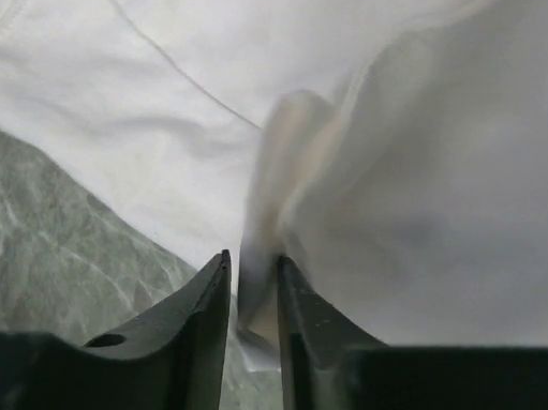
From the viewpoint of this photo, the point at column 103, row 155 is 22 centimeters away.
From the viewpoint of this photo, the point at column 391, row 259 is 17 centimeters away.
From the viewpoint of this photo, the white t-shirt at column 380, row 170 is 17 centimeters away.
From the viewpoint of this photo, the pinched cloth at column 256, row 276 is 15 centimeters away.
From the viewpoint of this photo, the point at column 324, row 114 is 17 centimeters away.
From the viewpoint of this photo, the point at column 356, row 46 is 18 centimeters away.
